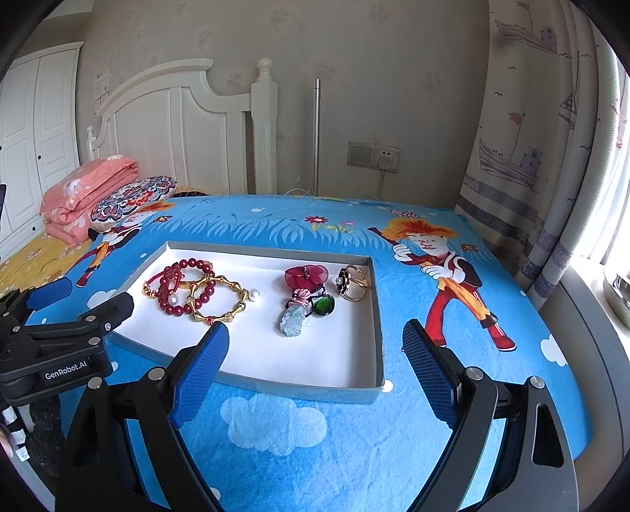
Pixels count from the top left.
Of the point at (213,412) and the point at (201,440), the one farther from the camera is the point at (213,412).
In this image, the depth of the point at (469,212) is roughly fifty centimetres.
Along the camera's viewing axis, the point at (162,203) is fifty-one centimetres out.
From the viewpoint of this photo, the point at (211,86) is seventy-two centimetres away.
